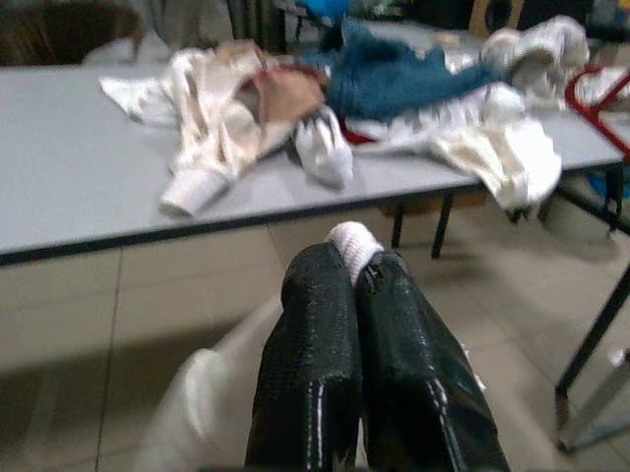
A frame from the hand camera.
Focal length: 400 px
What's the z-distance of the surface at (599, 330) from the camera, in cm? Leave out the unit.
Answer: 85.8
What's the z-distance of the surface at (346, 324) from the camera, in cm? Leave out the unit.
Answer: 6.4
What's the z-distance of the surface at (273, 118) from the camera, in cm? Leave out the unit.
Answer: 43.8
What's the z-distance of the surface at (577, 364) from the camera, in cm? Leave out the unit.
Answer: 94.3
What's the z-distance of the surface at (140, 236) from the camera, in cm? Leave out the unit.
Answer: 33.8
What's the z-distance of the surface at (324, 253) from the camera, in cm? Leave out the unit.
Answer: 8.4
